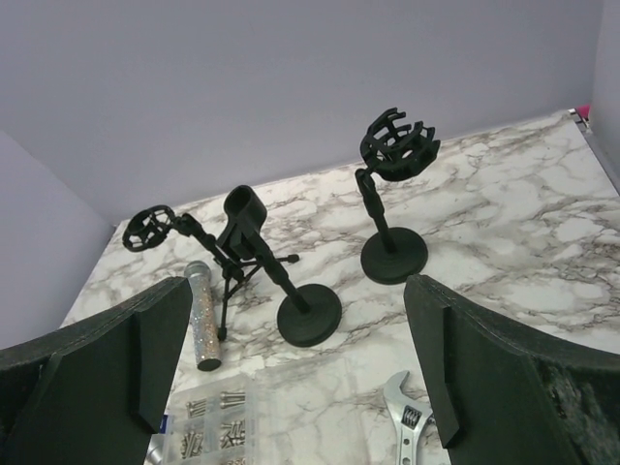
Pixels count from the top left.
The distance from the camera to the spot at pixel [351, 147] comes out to 82.5 centimeters.
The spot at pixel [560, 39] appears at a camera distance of 61.9 centimeters.
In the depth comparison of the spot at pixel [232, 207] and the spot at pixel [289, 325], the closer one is the spot at pixel [232, 207].
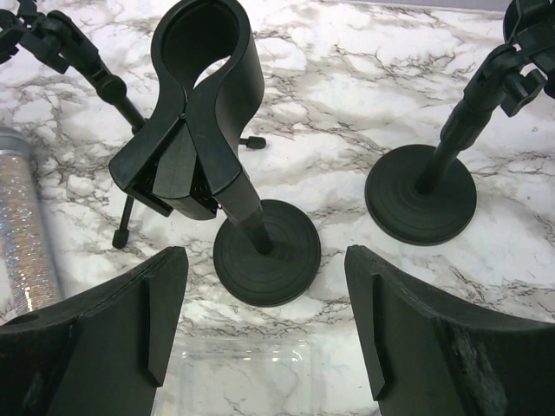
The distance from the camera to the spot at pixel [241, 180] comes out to 12.9 centimeters.
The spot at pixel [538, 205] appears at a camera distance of 34.0 centimeters.
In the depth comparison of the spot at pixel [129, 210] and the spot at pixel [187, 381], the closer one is the spot at pixel [187, 381].
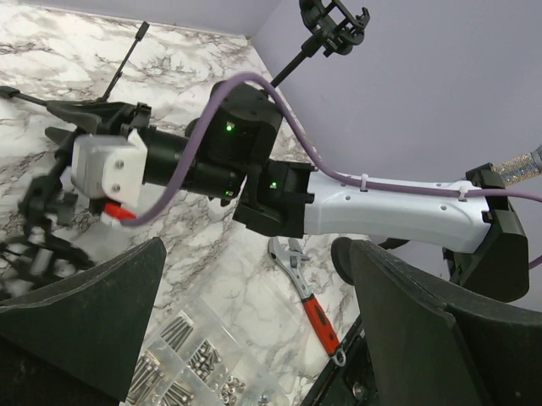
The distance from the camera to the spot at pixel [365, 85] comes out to 78.9 centimeters.
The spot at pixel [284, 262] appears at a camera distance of 58.3 centimeters.
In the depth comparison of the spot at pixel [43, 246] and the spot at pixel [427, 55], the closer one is the spot at pixel [43, 246].
